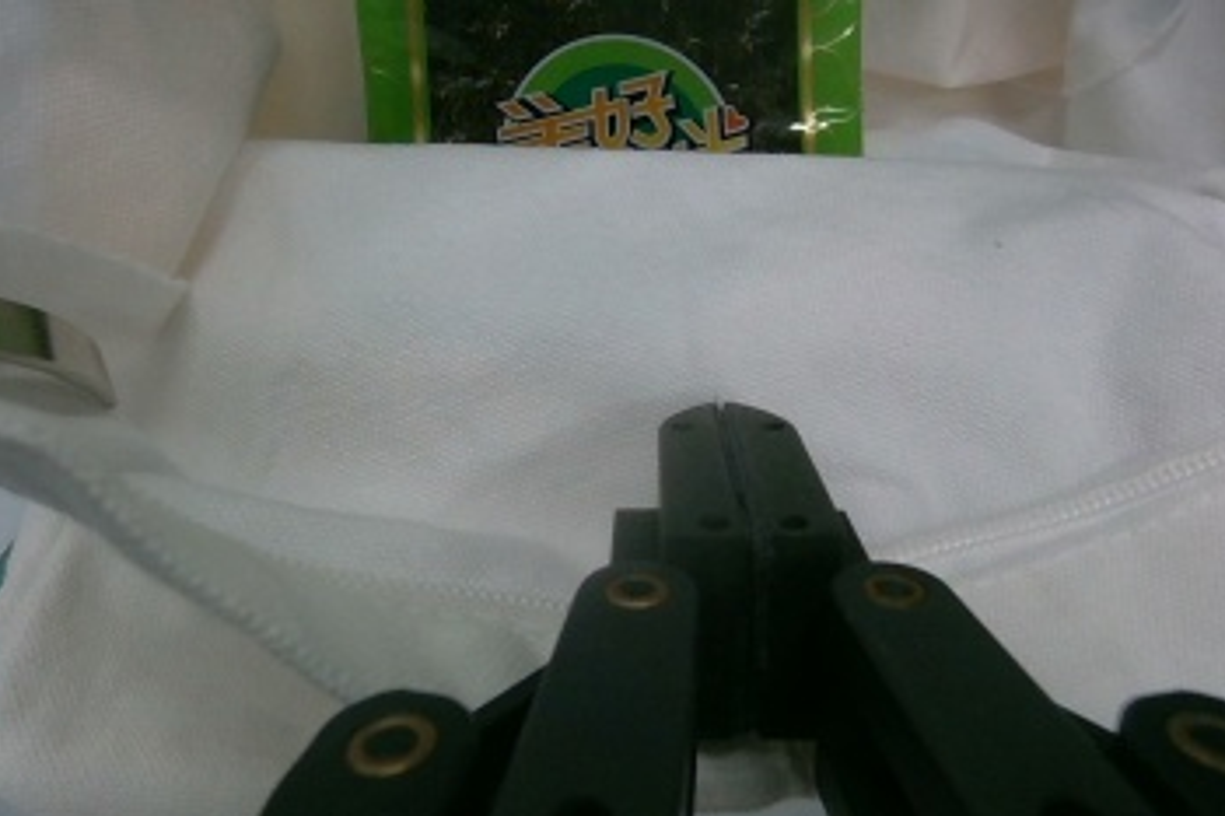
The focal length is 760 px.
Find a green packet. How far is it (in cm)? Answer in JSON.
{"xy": [607, 75], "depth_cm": 16.6}
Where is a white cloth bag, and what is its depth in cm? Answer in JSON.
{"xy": [1062, 341], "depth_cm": 10.9}
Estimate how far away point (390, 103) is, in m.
0.157
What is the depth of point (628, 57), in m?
0.167
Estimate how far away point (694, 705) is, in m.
0.059
